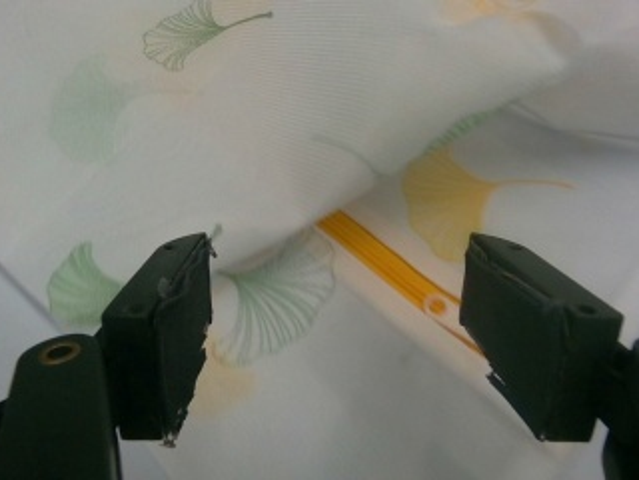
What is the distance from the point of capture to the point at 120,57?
0.196 meters

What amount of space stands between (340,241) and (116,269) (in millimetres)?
81

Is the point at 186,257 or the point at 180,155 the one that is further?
the point at 180,155

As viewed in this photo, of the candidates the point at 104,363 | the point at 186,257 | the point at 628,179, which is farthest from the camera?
the point at 628,179

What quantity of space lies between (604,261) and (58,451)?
0.167 m

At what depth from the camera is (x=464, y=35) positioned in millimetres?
134

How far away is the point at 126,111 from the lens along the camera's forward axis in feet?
0.609

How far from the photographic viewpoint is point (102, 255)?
15.5 centimetres

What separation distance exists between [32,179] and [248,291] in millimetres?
104

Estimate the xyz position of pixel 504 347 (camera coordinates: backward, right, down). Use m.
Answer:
(-0.083, 0.035, 0.020)

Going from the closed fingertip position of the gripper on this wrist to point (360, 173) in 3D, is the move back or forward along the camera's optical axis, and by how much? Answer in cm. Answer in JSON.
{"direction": "forward", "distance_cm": 2.9}

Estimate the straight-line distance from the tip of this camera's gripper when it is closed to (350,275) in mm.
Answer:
39

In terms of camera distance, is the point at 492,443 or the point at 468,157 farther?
the point at 468,157

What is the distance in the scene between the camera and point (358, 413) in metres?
0.131

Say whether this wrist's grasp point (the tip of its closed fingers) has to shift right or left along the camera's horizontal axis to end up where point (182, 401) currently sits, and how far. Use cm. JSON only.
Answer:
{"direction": "left", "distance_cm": 2.9}

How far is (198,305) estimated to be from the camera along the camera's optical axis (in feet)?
0.286

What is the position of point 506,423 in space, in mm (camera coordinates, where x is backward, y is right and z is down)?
(-130, 55, 54)

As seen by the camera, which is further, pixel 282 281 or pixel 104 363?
pixel 282 281

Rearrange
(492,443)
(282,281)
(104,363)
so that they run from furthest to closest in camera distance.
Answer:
(282,281)
(492,443)
(104,363)

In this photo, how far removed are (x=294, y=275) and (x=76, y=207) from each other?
0.091 meters

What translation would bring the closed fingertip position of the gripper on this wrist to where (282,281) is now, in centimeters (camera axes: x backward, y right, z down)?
(-3.7, -1.7, 0.8)

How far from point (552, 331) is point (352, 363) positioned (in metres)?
0.076

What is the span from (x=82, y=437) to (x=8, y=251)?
5.44 inches

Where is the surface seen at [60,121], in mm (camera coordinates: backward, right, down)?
(-184, -113, -52)

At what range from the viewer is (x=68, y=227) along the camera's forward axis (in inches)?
6.32

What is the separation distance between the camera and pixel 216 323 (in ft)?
0.470

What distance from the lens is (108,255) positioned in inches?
6.09
